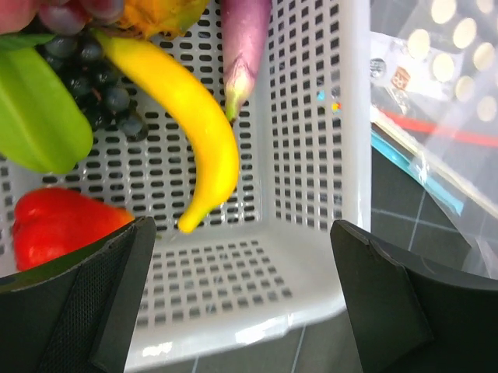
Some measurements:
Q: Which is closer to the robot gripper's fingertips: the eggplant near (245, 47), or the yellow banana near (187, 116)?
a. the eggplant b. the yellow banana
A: b
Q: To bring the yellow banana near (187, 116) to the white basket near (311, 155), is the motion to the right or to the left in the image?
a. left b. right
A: b
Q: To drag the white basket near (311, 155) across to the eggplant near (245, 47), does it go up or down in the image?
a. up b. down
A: a
